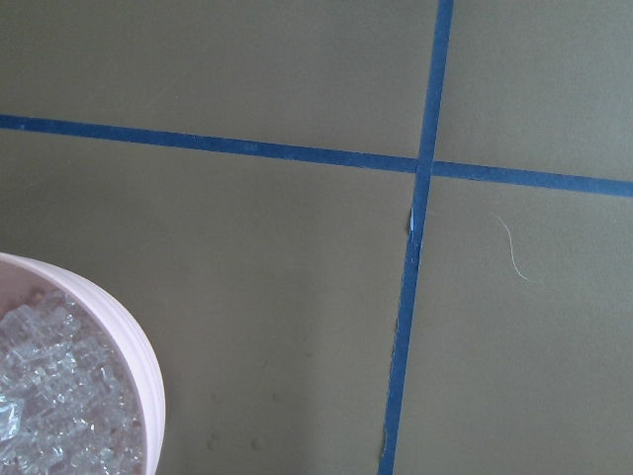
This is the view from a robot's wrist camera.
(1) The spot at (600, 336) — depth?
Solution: 12 inches.
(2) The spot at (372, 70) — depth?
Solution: 12 inches.
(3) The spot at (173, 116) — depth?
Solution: 13 inches.
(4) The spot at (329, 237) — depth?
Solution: 13 inches.
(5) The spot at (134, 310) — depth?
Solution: 13 inches.
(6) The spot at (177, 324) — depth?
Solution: 13 inches.
